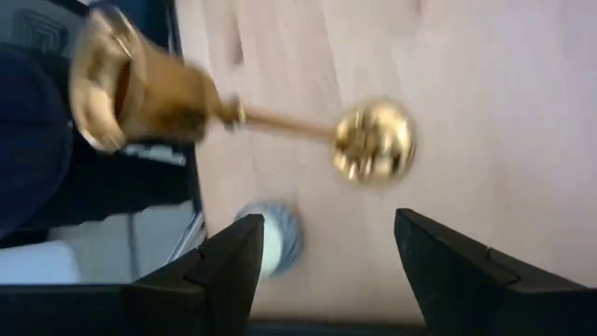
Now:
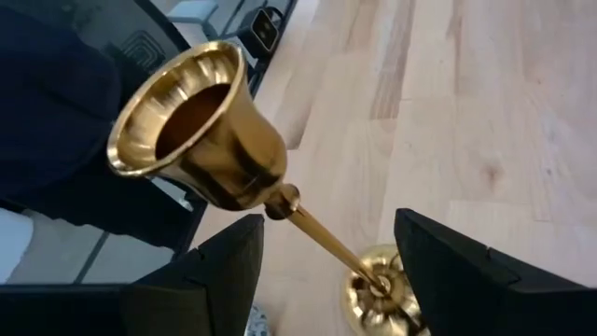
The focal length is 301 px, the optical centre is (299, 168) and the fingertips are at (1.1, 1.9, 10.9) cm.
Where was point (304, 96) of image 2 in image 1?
[224, 6]
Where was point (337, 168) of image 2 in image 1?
[285, 63]
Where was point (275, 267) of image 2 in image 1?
[275, 170]
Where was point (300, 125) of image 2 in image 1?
[235, 34]
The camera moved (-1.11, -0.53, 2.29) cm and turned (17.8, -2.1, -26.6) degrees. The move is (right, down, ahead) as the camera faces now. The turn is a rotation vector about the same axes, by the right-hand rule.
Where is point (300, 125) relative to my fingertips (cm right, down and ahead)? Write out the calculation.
In image 1: (235, 34)
Lens distortion: small
With the camera's turn undone = (235, 34) rotated by (-17.8, 2.1, 26.6) degrees = (292, 122)
Shift in x = 292 - 300 = -8 px, too small to triangulate
Depth by eye ≈ 32.8 cm
Right of the camera = (x - centre x) · depth / focal length = (300 - 299) · 32.8 / 301 = 0.1 cm
Down from the camera = (y - centre y) · depth / focal length = (125 - 168) · 32.8 / 301 = -4.7 cm
Offset = (right, down, depth) - fingertips = (0.1, -4.7, 32.8) - (1.1, 1.9, 10.9) = (-1.0, -6.6, 21.9) cm
Between the fingers? no
